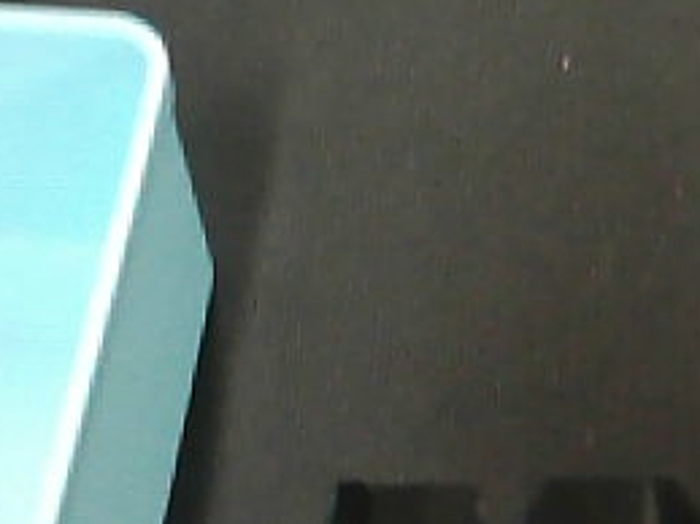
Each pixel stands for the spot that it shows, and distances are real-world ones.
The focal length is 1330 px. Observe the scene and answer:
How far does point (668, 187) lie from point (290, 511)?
139 millimetres

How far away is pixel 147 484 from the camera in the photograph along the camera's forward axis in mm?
328

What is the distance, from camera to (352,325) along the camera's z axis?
0.372 m

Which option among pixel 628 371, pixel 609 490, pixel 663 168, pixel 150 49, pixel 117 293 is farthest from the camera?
pixel 663 168

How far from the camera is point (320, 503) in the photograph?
353 millimetres

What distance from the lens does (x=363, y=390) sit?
1.194 feet

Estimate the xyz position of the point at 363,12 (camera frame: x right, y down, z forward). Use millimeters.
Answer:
(4, -78, 415)

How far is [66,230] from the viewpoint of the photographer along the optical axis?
1.282 feet

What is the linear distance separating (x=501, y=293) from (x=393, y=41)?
9.0 cm

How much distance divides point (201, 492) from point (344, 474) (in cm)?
3.8

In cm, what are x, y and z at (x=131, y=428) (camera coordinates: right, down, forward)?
(-4.8, 3.7, 30.5)

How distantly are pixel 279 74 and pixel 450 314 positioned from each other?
96mm

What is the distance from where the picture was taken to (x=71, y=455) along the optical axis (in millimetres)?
264

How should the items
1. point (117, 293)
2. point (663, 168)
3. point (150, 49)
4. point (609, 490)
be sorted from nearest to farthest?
point (609, 490), point (117, 293), point (150, 49), point (663, 168)

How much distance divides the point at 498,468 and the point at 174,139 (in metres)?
0.120

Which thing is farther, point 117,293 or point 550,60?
point 550,60

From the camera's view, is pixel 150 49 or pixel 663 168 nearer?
pixel 150 49

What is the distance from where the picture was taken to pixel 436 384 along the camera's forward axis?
36.2 cm

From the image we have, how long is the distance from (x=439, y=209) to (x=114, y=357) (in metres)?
0.127

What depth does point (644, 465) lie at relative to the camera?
0.345 meters

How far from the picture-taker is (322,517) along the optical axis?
0.352 m

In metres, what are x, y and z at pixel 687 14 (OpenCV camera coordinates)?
(0.103, -0.076, 0.398)
